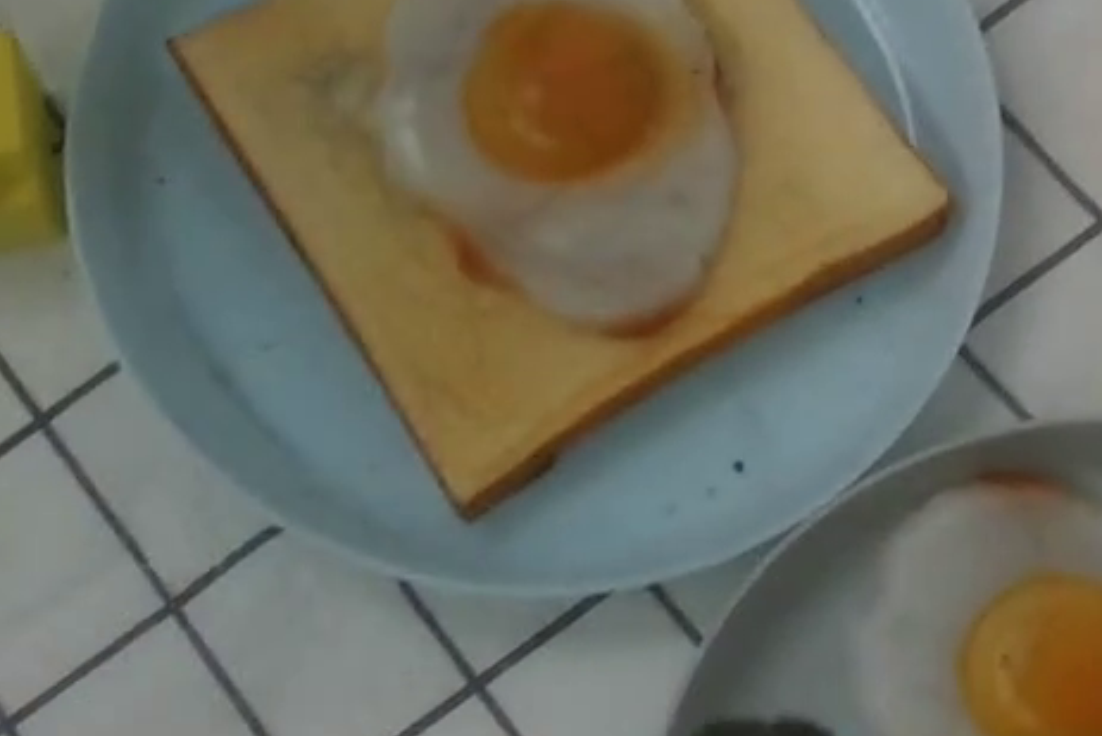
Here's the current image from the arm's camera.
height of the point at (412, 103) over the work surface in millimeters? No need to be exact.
About 21 mm.
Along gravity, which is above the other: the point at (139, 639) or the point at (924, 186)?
The point at (924, 186).
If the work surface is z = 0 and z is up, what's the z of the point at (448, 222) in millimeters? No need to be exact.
About 19 mm.
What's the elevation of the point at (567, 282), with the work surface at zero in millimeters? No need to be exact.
About 21 mm.
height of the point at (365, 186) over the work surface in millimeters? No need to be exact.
About 16 mm.
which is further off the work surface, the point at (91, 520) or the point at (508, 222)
The point at (508, 222).
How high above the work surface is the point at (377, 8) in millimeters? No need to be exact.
About 16 mm.
